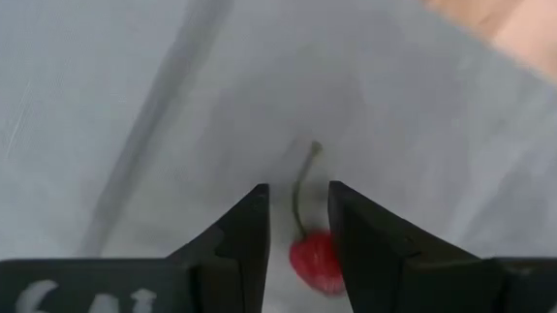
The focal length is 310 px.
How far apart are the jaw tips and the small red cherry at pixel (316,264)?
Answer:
about 1.1in
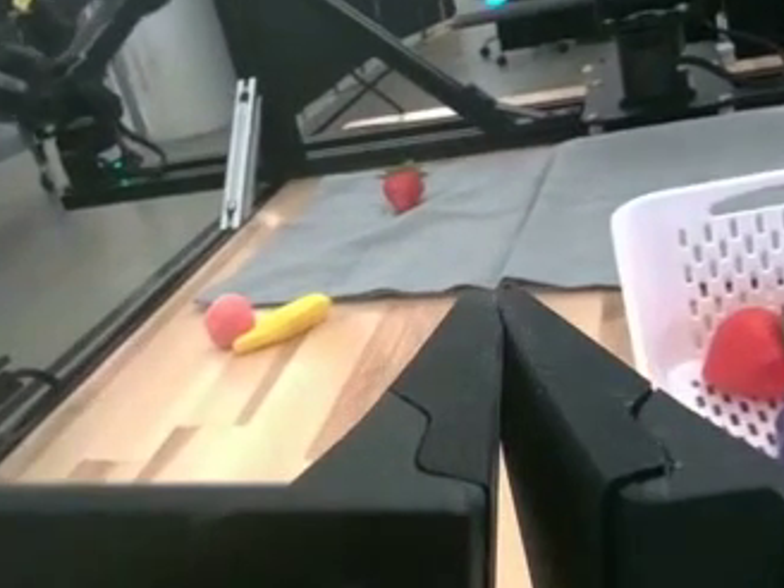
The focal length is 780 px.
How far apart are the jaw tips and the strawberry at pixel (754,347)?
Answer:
about 9.7in
